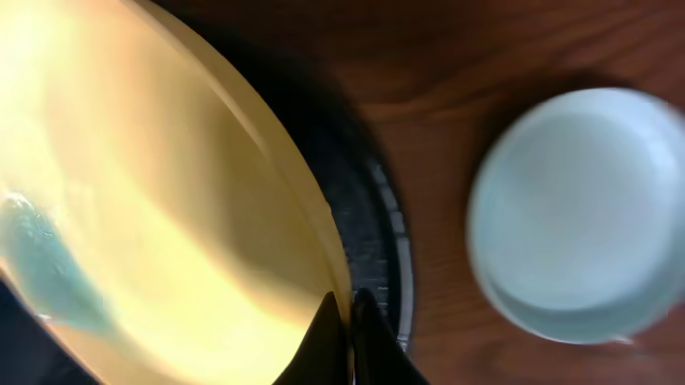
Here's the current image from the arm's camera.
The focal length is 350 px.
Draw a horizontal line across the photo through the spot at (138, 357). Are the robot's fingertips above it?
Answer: Yes.
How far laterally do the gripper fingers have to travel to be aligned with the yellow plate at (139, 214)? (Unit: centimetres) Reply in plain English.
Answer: For the yellow plate at (139, 214): 7.7 cm to the left.
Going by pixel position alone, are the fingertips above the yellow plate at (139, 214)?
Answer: No.
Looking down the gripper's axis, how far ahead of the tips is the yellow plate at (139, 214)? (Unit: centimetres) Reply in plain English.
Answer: About 4.5 cm along the axis.
